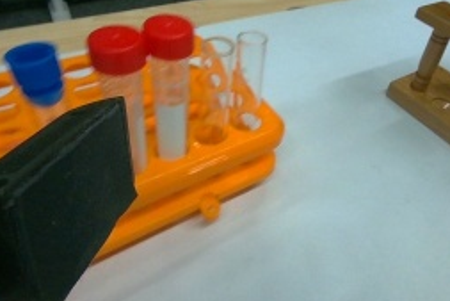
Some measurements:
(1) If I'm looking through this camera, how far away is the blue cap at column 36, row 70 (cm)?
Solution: 13.0 centimeters
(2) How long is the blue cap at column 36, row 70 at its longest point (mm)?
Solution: 23 millimeters
